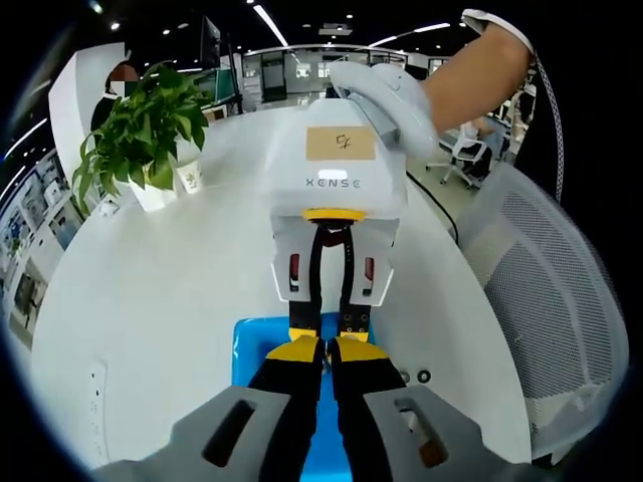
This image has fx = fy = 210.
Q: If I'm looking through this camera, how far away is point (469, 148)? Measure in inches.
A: I'd estimate 60.0 in.
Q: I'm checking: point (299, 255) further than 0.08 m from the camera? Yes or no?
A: yes
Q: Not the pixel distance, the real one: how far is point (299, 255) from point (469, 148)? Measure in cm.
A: Straight line: 215.7 cm.
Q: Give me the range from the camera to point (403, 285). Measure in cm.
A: It's about 25.7 cm away.
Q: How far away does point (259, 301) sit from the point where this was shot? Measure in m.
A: About 0.245 m.
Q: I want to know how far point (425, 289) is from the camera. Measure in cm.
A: About 25.0 cm from the camera.
